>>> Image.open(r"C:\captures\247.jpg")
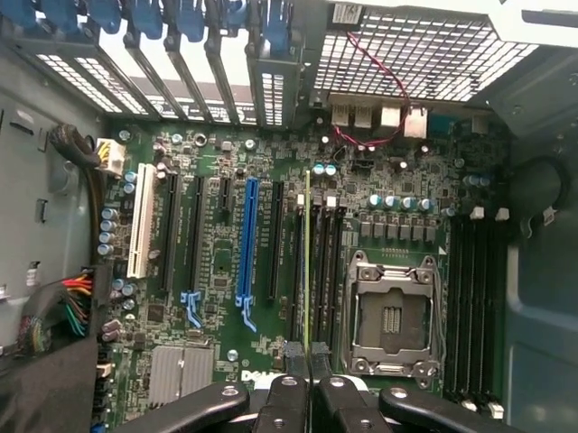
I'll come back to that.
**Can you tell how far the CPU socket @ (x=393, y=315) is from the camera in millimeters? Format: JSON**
{"result_mm": 277}

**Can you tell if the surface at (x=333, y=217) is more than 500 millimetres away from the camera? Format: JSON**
{"result": false}

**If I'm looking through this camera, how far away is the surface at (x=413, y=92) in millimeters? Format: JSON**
{"result_mm": 246}

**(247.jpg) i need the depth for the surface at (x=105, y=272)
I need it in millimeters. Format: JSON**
{"result_mm": 262}

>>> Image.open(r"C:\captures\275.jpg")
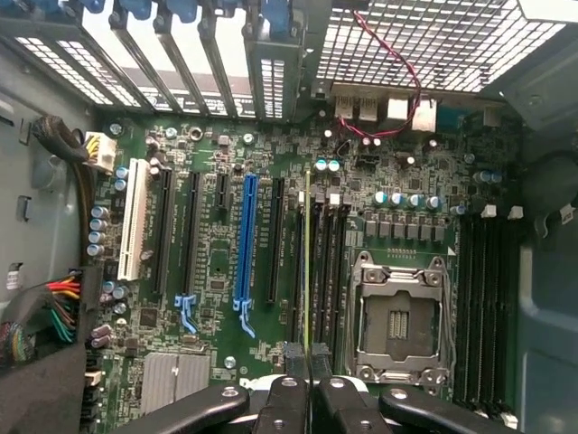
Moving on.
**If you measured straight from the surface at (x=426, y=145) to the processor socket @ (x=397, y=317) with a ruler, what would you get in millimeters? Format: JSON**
{"result_mm": 132}

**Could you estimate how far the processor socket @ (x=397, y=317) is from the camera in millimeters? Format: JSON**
{"result_mm": 262}

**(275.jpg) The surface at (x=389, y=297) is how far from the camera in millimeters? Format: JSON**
{"result_mm": 262}

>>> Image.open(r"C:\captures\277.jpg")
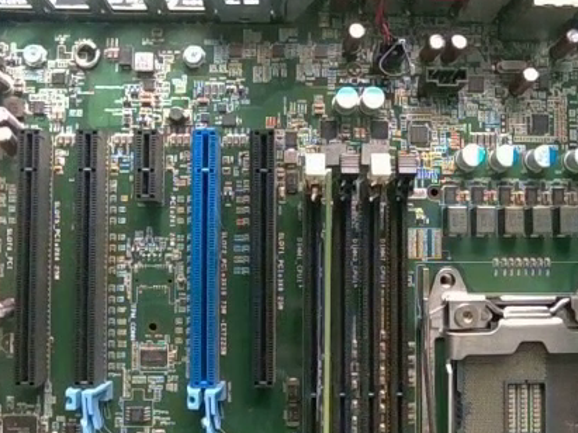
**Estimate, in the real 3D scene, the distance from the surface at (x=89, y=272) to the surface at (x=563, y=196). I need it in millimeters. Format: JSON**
{"result_mm": 179}

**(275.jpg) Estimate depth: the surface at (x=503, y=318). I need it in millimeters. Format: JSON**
{"result_mm": 263}

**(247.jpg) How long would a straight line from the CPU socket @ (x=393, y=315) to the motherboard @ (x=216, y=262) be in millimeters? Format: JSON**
{"result_mm": 144}

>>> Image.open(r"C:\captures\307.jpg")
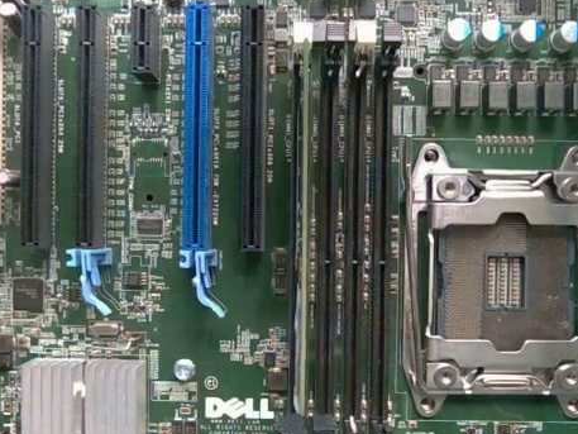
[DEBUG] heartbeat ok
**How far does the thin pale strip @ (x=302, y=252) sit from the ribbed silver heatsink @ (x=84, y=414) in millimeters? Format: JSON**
{"result_mm": 104}

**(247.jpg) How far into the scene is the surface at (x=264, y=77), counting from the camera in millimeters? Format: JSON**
{"result_mm": 198}

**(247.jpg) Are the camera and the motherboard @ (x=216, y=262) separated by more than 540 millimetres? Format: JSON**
{"result": false}

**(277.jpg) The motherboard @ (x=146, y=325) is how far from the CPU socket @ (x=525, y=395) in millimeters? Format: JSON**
{"result_mm": 142}

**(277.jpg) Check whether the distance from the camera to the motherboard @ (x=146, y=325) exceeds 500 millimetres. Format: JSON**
{"result": false}

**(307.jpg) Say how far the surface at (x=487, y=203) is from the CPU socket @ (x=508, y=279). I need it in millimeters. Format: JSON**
{"result_mm": 32}

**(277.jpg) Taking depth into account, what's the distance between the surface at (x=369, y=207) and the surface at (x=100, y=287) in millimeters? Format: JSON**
{"result_mm": 102}

